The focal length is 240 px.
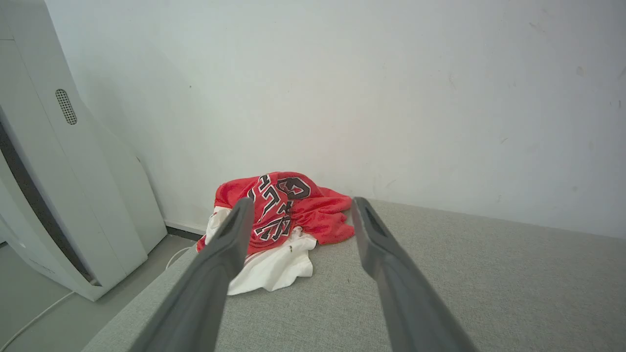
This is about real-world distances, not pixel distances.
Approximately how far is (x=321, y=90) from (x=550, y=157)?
1.593 ft

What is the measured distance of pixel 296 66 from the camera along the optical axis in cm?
54.1

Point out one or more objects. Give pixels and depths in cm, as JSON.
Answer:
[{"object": "pale grey appliance", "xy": [53, 186], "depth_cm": 53.5}]

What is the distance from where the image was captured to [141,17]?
24.05 inches

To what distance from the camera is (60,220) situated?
56.0cm

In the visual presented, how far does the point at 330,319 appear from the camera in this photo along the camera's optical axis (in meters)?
0.247

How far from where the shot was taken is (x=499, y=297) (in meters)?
0.254

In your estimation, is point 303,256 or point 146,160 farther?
point 146,160

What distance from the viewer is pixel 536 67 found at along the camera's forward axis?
402mm

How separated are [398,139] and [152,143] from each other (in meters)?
0.773

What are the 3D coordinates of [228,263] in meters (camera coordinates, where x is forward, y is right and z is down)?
(0.076, -0.026, 0.030)

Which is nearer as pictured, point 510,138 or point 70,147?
point 510,138

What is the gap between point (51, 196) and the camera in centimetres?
53.2

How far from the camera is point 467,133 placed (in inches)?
19.12

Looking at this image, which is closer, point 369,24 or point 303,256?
point 303,256

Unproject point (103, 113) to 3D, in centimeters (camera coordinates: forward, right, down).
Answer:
(81.7, -71.9, -19.7)

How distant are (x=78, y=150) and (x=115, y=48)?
0.326 metres

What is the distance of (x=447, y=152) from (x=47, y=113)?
2.903ft
